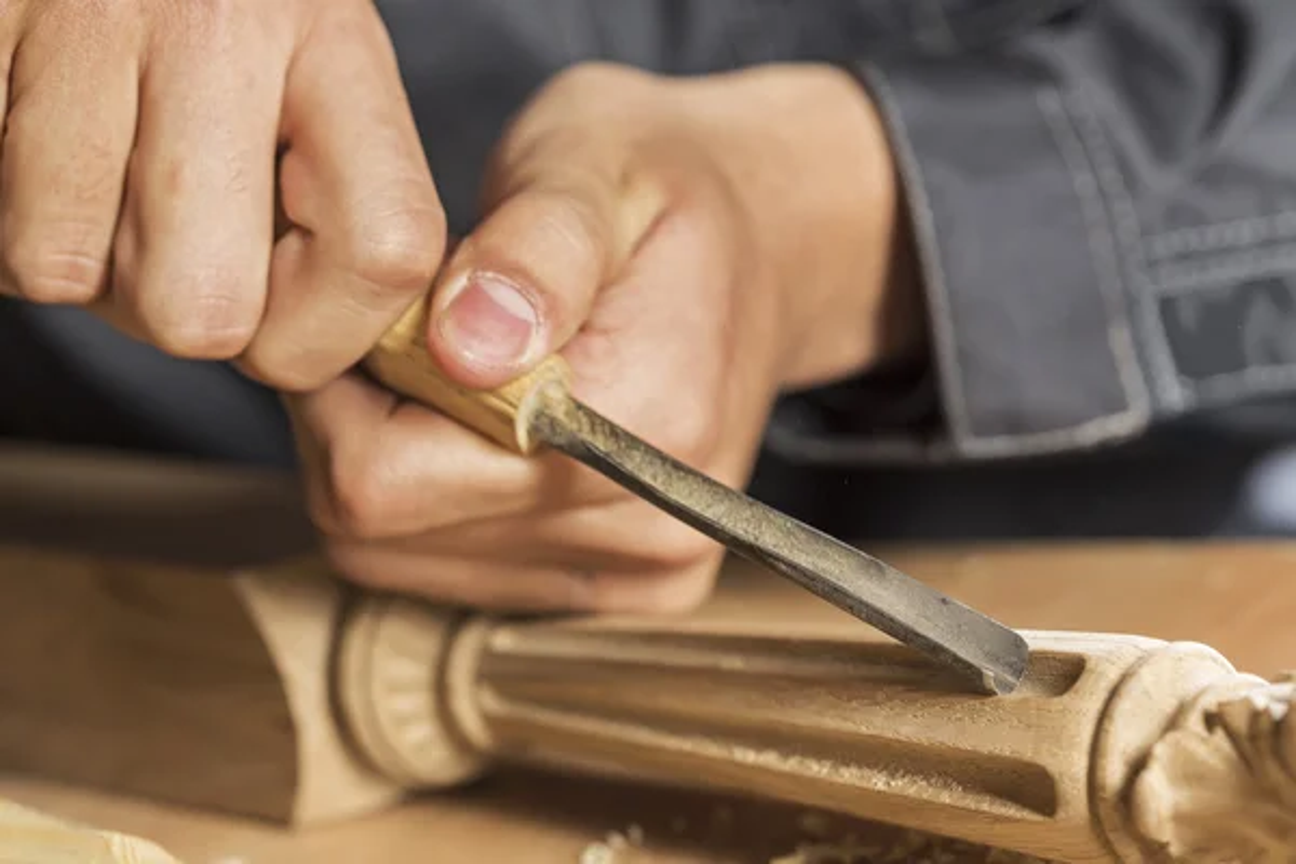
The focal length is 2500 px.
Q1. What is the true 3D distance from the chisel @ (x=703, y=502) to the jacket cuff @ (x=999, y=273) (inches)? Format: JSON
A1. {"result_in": 6}

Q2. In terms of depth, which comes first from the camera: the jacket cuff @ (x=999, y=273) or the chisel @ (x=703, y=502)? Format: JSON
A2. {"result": "chisel"}

